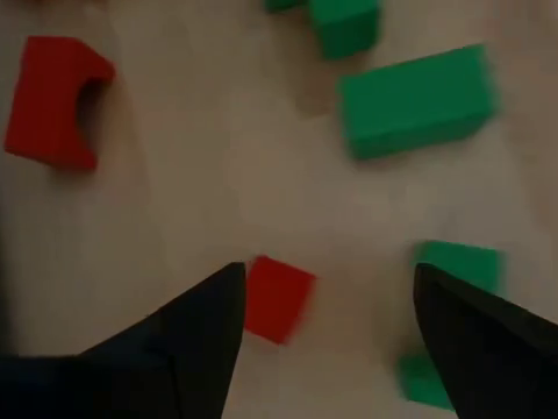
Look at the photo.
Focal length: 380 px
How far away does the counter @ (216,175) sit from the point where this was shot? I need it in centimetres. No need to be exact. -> It's 19 centimetres away.
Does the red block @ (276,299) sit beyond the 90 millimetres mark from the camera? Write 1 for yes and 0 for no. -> 1
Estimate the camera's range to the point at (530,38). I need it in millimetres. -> It's about 168 millimetres away.
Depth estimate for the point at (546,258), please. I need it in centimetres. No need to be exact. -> I'd estimate 15 centimetres.
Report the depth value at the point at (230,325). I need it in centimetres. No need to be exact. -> The point at (230,325) sits about 9 centimetres away.
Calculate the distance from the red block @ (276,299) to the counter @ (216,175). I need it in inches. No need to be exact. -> It comes to 3 inches.
